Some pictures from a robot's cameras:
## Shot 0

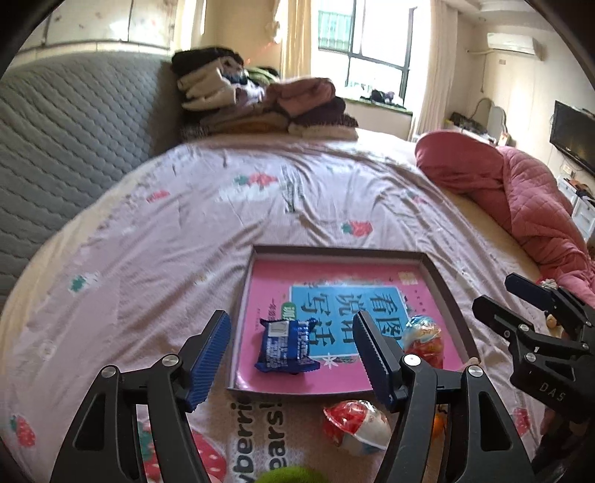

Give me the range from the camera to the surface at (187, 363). 7.1cm
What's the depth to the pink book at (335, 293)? 32.2cm
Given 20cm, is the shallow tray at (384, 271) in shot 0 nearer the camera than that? no
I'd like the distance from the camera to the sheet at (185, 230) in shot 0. 40.7cm
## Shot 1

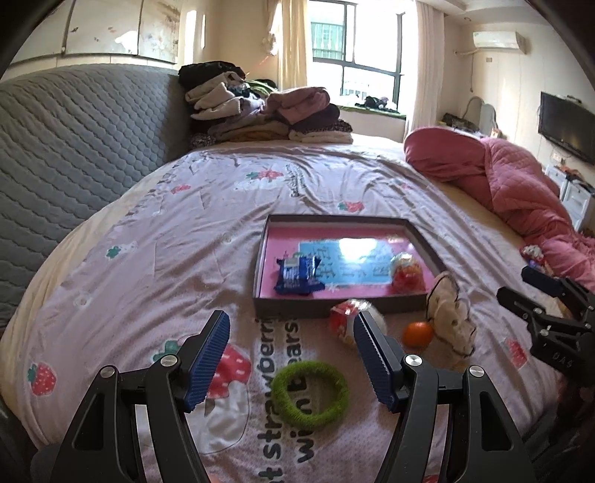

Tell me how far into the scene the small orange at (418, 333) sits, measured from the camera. 23.4cm
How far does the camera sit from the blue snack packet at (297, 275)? 31.2cm
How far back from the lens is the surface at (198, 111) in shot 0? 101.0cm
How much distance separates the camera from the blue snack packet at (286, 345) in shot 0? 22.8cm
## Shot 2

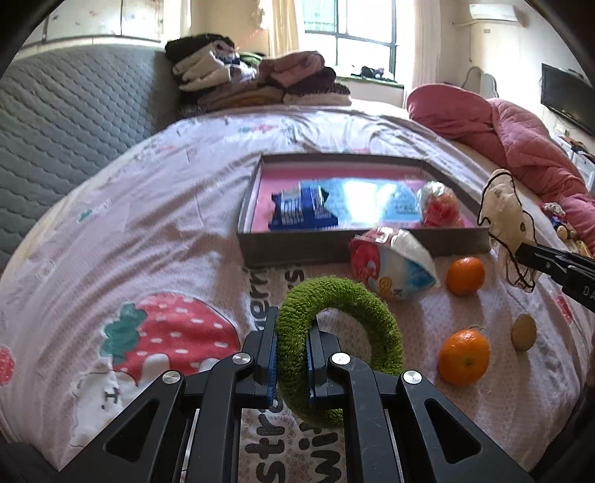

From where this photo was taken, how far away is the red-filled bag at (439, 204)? 20.3cm
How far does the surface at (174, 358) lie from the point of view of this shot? 13.2cm
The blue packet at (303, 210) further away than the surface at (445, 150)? no
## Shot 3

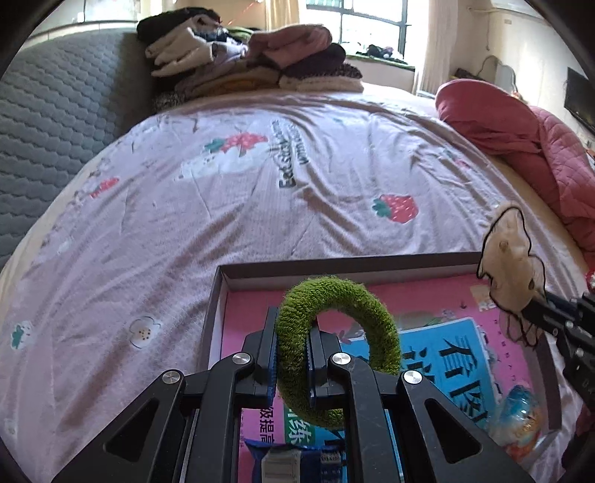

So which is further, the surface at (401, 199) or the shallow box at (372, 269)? the surface at (401, 199)
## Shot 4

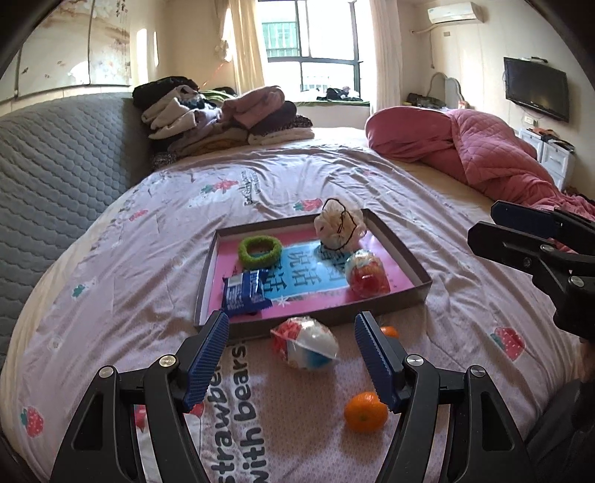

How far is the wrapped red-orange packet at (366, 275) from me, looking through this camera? 26.3cm
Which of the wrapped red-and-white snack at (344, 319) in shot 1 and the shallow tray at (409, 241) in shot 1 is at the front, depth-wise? the wrapped red-and-white snack
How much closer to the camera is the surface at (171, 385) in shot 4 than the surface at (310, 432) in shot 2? 4.1cm
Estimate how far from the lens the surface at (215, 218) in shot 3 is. 24.4cm
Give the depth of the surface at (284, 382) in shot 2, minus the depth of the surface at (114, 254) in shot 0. -24.8cm
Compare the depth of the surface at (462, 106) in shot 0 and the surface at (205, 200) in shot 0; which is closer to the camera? the surface at (205, 200) in shot 0
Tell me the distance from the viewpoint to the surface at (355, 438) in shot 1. 16.2cm
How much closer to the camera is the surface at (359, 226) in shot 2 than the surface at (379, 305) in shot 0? 6.5cm
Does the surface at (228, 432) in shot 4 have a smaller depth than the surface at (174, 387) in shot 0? no
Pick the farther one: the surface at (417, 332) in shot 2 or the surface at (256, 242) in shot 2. the surface at (256, 242) in shot 2
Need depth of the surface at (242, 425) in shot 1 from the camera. 17.3cm
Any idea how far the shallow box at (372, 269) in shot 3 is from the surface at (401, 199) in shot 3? 15.1cm
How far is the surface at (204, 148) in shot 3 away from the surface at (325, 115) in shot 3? 29.8cm
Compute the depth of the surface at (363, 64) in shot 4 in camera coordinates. 244.0cm
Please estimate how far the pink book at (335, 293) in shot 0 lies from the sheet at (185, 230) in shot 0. 29.8cm
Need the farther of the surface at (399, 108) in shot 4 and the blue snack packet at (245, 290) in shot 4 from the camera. the surface at (399, 108) in shot 4
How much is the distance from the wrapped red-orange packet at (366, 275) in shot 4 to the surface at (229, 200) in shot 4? 43.2cm
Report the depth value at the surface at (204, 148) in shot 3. 36.4cm
